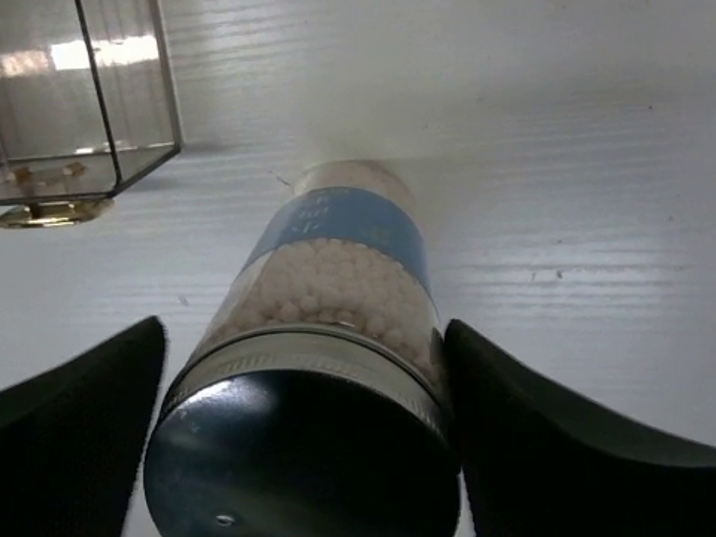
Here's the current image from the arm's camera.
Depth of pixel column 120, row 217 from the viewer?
Around 0.241 m
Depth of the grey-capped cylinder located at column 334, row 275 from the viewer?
Around 0.123 m
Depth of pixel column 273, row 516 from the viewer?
Around 0.102 m
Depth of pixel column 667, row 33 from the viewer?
Around 0.207 m
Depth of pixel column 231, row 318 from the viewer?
Around 0.116 m
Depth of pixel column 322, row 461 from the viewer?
Around 0.098 m
